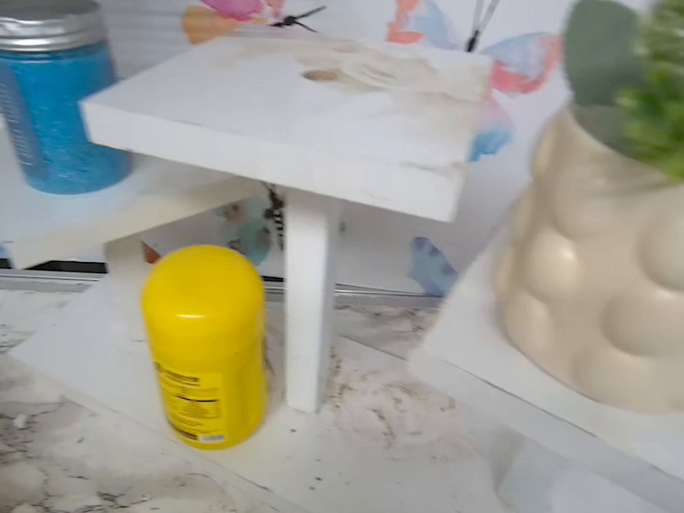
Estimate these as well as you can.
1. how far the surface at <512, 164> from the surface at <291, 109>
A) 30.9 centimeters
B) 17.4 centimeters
A
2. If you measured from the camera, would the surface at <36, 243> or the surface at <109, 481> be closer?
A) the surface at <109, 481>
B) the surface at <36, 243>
B
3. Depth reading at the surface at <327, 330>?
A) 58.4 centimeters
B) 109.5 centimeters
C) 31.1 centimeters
C
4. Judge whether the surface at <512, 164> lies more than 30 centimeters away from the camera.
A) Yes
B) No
A
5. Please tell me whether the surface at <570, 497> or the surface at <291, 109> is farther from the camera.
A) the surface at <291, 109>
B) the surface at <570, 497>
B
